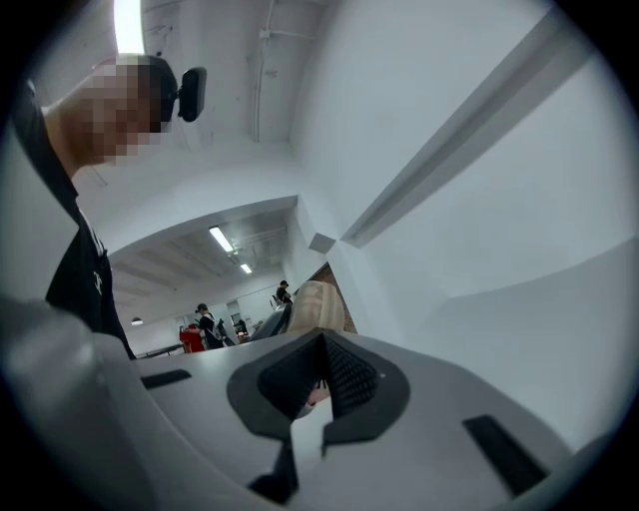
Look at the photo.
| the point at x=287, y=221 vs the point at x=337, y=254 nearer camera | the point at x=337, y=254 |
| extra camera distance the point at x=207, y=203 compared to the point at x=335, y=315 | 1.1 metres |
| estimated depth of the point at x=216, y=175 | 1.4 metres |
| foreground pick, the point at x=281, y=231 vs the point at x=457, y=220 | the point at x=457, y=220 |
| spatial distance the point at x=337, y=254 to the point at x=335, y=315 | 1.3 metres |
